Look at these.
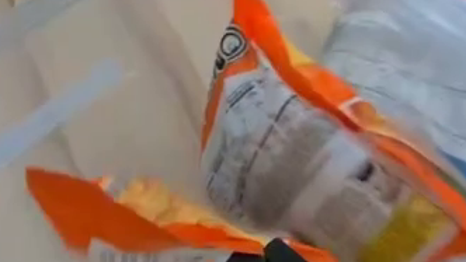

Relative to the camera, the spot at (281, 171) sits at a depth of 16 centimeters.
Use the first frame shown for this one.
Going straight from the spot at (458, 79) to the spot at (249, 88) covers 14 centimeters.
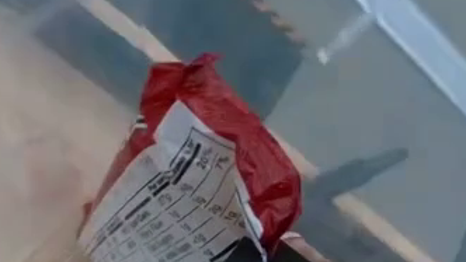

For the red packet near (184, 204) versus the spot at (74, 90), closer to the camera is the red packet near (184, 204).
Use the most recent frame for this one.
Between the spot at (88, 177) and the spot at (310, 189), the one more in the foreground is the spot at (88, 177).
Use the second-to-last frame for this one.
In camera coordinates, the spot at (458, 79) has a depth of 25 centimeters.
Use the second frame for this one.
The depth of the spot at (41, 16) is 24 centimeters.
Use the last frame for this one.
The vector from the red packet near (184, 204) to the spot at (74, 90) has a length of 14 centimeters.
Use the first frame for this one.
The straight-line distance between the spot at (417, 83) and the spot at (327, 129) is 13 centimeters.
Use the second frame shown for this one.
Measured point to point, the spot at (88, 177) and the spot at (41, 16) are 9 centimeters apart.
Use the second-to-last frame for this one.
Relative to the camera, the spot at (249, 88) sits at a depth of 17 centimeters.
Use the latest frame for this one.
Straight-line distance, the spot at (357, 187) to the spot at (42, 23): 20 centimeters.
